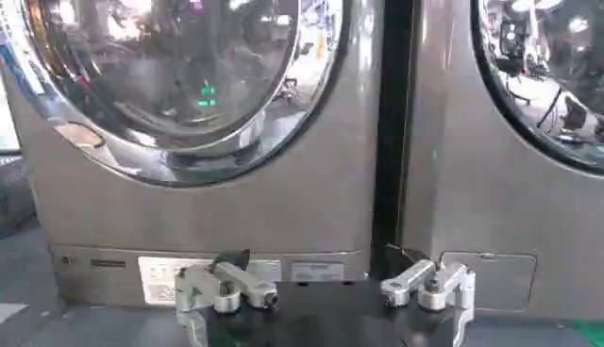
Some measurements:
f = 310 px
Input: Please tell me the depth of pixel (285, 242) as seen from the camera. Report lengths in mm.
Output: approximately 587 millimetres
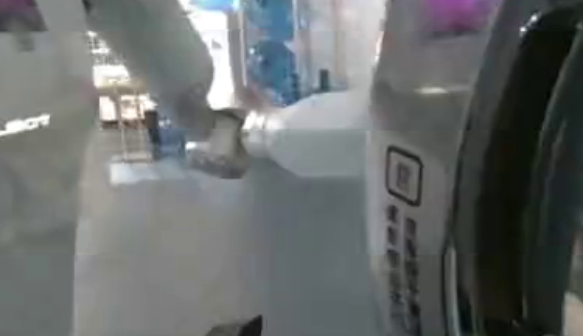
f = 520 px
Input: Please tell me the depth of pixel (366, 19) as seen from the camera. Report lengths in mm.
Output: approximately 3611 millimetres
